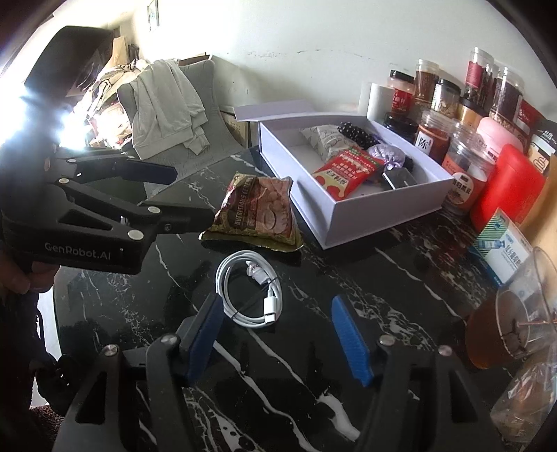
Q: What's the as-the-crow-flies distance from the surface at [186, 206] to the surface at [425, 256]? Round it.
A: 25 cm
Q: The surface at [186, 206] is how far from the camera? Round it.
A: 13 cm
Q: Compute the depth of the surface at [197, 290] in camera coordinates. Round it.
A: 19 cm
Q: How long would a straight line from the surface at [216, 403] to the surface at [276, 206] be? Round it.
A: 18 cm
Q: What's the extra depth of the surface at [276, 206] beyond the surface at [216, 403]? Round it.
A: 8 cm
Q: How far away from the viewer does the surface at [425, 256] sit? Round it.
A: 21 cm
